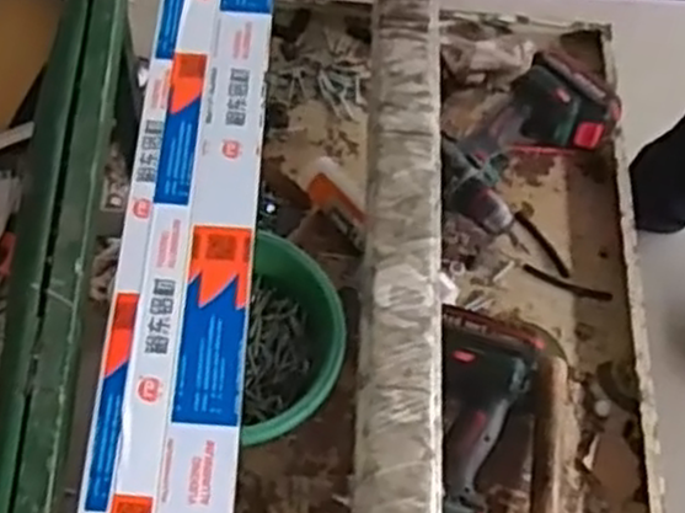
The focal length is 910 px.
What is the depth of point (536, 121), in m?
0.993
